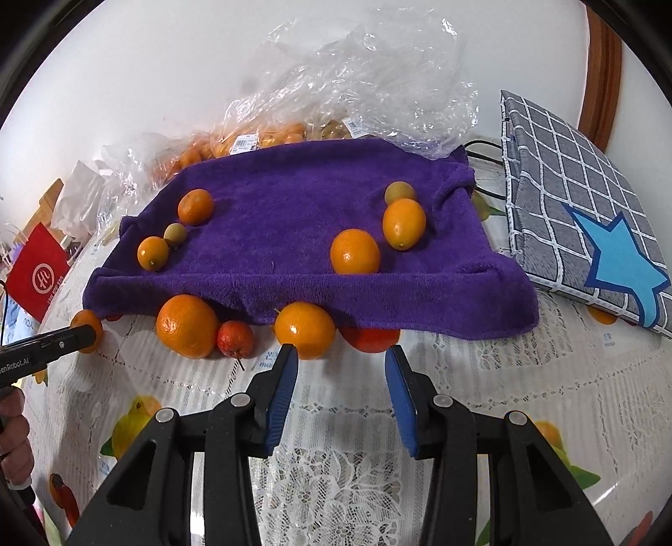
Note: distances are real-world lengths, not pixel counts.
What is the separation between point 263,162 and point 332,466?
1.011 feet

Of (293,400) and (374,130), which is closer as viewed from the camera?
(293,400)

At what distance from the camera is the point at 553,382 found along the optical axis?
0.110 m

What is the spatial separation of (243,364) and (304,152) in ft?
0.781

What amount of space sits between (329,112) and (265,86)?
145 mm

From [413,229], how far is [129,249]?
27.5 cm

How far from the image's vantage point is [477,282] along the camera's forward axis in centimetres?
12.2

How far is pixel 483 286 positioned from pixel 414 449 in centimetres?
9.2

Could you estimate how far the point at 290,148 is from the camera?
269 millimetres

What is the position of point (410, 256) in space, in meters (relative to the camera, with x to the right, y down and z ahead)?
(0.049, -0.021, 0.177)

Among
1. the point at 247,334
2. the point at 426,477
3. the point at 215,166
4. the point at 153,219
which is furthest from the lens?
the point at 215,166

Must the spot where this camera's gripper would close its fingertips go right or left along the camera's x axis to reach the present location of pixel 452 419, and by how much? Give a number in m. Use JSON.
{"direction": "right", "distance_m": 0.033}

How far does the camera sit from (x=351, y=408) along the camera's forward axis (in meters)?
0.125

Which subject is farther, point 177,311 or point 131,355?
point 131,355

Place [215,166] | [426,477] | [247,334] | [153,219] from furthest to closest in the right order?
[215,166], [153,219], [247,334], [426,477]

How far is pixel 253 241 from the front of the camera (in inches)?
8.28

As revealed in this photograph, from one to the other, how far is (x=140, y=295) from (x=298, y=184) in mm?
194

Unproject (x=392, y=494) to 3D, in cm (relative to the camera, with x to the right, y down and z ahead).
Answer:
(2.5, 10.1, 9.3)

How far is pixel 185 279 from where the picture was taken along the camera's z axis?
0.146m

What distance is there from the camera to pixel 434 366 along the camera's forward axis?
13.4 centimetres

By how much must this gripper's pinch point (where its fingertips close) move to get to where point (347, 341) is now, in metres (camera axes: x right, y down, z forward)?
(0.003, -0.004, 0.022)

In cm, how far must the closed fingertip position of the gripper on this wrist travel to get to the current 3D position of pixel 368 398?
2.7

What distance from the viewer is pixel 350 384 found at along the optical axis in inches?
5.26

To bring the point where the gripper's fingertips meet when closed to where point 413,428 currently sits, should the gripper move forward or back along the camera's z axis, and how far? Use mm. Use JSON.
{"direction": "back", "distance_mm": 60}

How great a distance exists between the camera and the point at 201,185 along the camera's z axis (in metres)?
0.286

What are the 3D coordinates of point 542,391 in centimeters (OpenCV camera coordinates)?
(12.0, 6.3, 10.9)

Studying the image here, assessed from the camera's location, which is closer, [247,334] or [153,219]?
[247,334]
